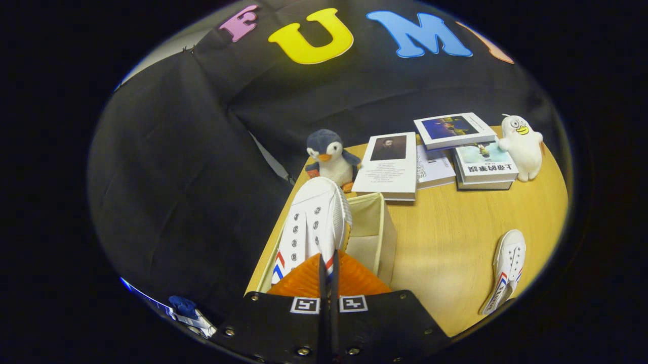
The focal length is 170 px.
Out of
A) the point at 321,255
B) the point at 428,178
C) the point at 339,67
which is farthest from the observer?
the point at 339,67

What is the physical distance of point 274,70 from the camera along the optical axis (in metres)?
0.534

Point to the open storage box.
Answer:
(377,227)

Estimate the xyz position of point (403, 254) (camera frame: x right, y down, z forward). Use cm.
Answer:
(16.6, 16.7, 31.3)

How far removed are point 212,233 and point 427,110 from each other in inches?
49.65

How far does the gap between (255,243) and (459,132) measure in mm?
1196

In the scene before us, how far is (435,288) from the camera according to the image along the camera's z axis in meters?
0.219

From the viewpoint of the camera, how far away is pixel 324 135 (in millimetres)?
427

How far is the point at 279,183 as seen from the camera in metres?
1.110

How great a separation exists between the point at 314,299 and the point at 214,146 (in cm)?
95.3

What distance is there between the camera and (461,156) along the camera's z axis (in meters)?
0.311

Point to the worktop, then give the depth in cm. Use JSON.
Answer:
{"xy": [445, 242], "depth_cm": 27.5}

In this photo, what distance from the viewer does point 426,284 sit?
0.237 meters

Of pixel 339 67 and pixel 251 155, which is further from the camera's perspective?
pixel 251 155

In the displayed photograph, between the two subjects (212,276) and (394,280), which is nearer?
(394,280)

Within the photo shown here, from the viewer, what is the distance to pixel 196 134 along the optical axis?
0.617m

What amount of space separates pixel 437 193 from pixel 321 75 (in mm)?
656

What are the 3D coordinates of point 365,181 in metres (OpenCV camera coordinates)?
(0.096, -0.022, 0.427)

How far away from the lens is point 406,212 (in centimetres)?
38.0
